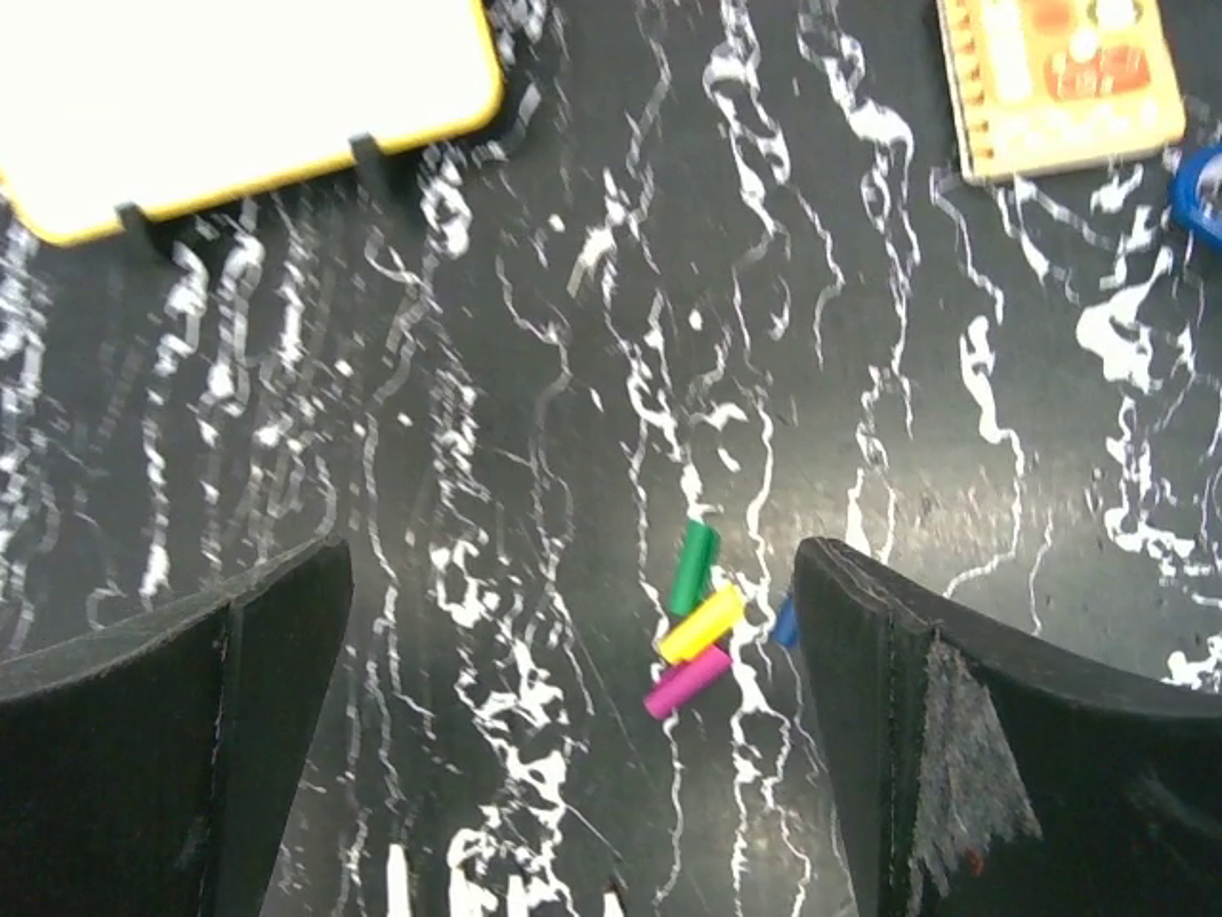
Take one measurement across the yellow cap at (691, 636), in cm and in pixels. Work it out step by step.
True span ≈ 4.3 cm
Opposite edges: (664, 660), (740, 595)
Span in pixels = sqrt((740 - 664)^2 + (660 - 595)^2) = 100 px
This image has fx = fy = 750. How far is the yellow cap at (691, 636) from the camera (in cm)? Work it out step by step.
Depth = focal length * true span / span in pixels = 750 * 4.3 / 100 = 32.2 cm
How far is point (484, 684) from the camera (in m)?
0.351
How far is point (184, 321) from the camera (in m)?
0.433
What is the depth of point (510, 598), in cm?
35.4
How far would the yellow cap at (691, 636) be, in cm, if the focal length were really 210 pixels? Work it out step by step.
Depth = focal length * true span / span in pixels = 210 * 4.3 / 100 = 9.0 cm
